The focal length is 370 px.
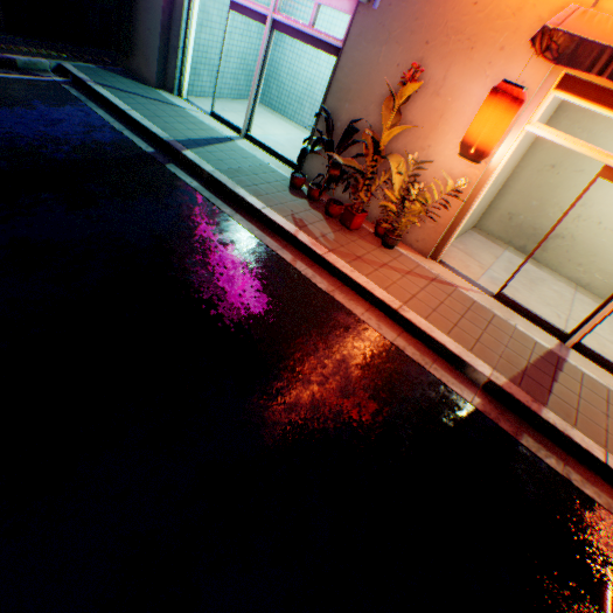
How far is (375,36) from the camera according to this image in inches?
234

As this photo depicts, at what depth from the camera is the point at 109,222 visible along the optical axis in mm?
4862

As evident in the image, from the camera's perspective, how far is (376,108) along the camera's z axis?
6345mm

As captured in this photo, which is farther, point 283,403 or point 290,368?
point 290,368

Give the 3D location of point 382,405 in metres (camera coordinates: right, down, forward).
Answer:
(0.81, 1.06, 4.17)

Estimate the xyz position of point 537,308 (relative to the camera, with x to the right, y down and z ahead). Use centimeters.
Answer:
(401, 2, 679)

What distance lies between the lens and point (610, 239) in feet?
25.3

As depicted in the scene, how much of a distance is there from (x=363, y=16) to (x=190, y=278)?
5183mm

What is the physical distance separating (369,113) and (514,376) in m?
4.77

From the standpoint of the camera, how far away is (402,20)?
5644mm

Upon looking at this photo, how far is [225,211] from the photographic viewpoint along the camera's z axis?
6.08 metres

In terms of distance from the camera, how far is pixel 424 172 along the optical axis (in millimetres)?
6281

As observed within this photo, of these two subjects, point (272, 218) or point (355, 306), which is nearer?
point (355, 306)

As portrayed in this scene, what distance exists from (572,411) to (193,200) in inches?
241

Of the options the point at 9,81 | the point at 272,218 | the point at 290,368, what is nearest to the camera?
the point at 290,368

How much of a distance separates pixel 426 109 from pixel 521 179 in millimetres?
3525

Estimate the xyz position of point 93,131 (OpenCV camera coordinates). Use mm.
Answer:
(-4050, -3330, 6692)

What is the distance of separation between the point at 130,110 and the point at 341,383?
23.8 feet

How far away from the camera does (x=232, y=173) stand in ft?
22.4

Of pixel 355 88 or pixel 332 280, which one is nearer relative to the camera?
pixel 332 280

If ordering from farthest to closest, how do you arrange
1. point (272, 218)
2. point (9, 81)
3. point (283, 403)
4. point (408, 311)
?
point (9, 81) > point (272, 218) > point (408, 311) > point (283, 403)

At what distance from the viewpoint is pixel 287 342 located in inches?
172

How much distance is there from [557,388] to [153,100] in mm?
9640
